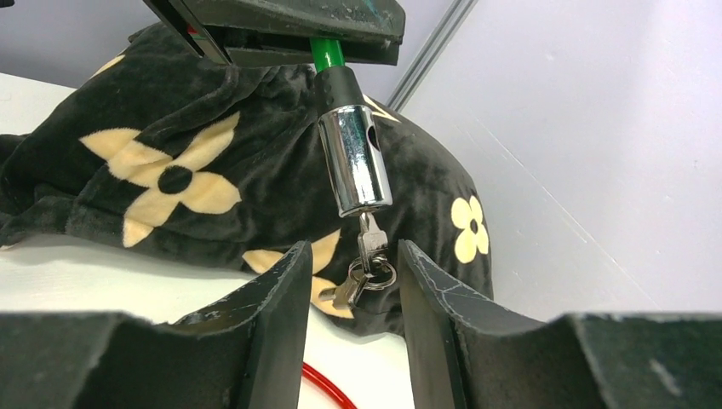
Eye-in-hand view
Which of the point at (338, 163) and the point at (257, 317) is the camera farther from? Tell me briefly.
Looks like the point at (338, 163).
Give the depth of the point at (440, 20) relative to the camera. Answer in a sentence.
It's 0.767m away.
Out of the point at (133, 267) and the point at (141, 323), which one is the farther away? Answer in a sentence.
The point at (133, 267) is the more distant one.
What's the depth to the point at (45, 180)? Answer in a sentence.
Its depth is about 0.362m.
Is the separation between the point at (82, 164) and the camera under 0.63m? Write 1 for yes and 0 for no.
1
Kindly provide the distance between the point at (141, 323) and the point at (82, 164). Tell me briefly.
Approximately 0.406m.
Could you tell me how far apart the point at (45, 180) and the point at (338, 163) really are? Answer in a sentence.
They're about 0.377m apart.
